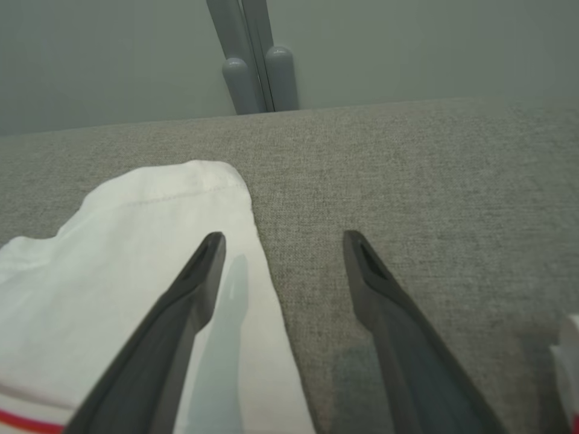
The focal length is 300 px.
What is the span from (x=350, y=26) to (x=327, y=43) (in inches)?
1.25

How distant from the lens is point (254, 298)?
10.6 centimetres

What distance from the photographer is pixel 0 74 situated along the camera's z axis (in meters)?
0.387

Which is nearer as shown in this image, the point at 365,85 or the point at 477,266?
the point at 477,266

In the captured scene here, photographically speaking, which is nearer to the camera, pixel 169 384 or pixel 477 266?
pixel 169 384

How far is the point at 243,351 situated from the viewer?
9.6 centimetres

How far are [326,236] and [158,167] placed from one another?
9.0 centimetres

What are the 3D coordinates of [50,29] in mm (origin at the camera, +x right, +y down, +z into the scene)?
(-302, -238, 344)

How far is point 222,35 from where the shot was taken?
35.3 cm

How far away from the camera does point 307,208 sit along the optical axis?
0.127 metres

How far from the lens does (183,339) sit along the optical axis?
0.068 metres

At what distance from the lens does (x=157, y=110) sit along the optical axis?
1.454 feet

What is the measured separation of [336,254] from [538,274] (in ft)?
0.222

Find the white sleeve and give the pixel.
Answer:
(128,253)

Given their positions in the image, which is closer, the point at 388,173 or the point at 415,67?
the point at 388,173

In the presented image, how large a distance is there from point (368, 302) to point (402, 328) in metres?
0.013

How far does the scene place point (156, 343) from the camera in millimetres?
62

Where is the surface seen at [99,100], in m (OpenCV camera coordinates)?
(-0.288, -0.177, 0.430)
